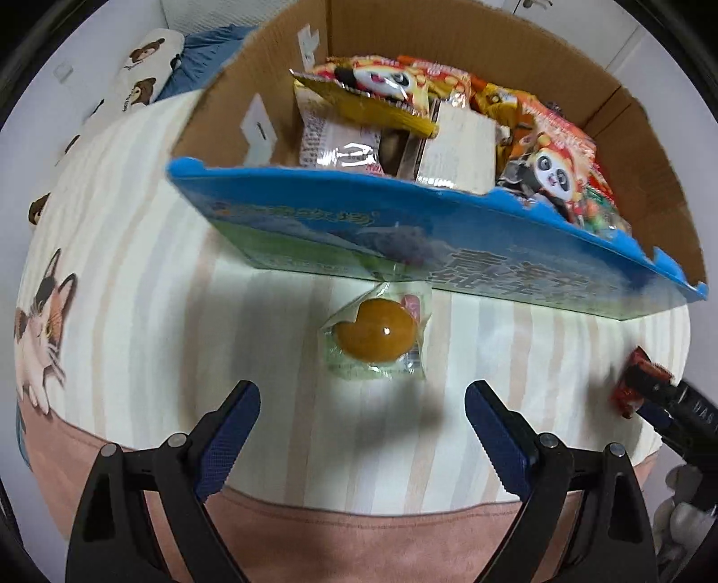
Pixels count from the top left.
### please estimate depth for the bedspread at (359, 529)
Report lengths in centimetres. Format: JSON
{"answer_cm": 13.9}

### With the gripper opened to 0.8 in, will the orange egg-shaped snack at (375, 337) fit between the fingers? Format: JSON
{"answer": false}

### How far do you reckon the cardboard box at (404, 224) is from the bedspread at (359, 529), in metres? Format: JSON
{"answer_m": 0.185}

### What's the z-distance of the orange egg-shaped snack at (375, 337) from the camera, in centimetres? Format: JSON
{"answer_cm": 15.0}

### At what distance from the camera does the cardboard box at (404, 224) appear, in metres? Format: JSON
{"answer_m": 0.087}

